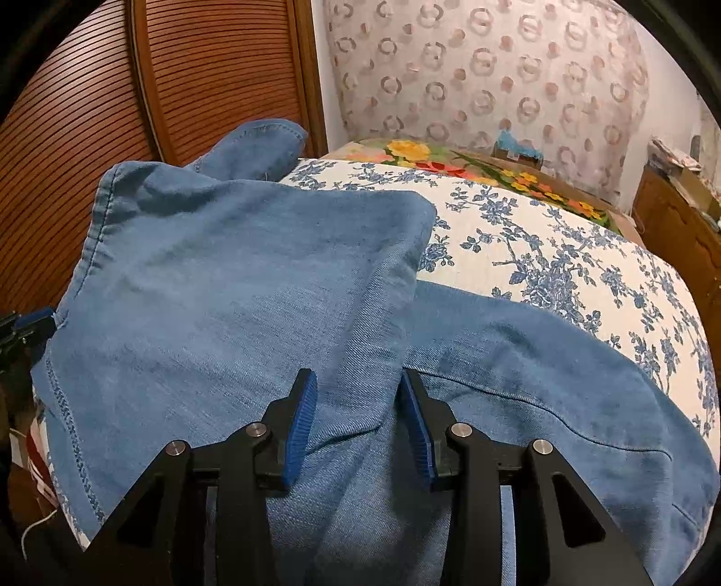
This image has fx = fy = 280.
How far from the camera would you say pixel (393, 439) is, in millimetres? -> 102 mm
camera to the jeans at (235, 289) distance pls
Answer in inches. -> 5.9 in
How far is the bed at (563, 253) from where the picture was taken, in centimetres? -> 19.8 cm
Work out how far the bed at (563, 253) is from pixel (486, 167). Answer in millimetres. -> 999 mm
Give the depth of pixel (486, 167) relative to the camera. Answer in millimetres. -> 968 mm
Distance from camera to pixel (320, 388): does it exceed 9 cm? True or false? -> True
